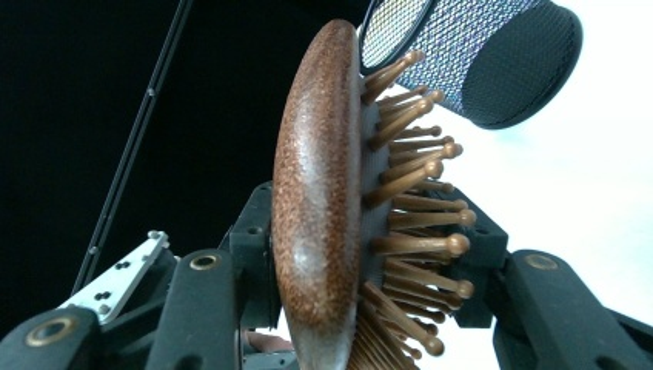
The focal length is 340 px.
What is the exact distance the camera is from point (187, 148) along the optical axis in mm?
1225

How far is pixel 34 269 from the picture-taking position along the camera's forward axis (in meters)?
1.03

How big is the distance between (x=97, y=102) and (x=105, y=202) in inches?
13.11

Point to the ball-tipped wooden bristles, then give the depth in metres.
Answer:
(416, 224), 0.083 metres

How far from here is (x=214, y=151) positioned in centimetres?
127.3

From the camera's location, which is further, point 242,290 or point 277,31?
point 277,31

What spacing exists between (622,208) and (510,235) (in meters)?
0.06

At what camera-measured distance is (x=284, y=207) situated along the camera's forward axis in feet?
0.20

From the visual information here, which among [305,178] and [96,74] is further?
[96,74]

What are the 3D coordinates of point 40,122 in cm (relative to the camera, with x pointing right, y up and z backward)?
(-88.7, 19.2, -103.3)

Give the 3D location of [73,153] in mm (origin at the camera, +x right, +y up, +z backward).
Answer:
(-815, 100, -1071)

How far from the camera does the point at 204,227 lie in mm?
1251

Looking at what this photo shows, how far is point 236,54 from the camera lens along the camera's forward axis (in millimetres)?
1327

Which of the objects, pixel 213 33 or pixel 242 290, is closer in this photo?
pixel 242 290

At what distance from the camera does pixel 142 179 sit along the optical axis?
1.15 metres

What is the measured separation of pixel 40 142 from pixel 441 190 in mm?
1322

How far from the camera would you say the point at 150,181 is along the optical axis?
3.824ft

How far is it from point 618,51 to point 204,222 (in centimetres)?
125.8
